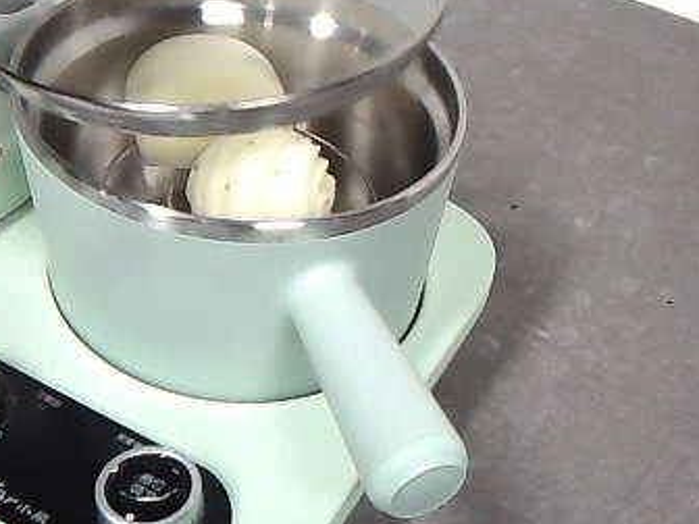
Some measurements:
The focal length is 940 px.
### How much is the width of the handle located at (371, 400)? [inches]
Roughly 1.1 in.

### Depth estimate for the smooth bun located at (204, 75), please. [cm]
Roughly 35.5 cm.

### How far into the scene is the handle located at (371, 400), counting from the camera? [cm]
Roughly 27.1 cm.

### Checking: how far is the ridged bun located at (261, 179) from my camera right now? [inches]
Roughly 13.0 in.

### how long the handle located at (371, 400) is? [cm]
Roughly 8.7 cm.

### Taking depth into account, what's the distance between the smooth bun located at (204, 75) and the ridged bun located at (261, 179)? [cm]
Roughly 5.6 cm.

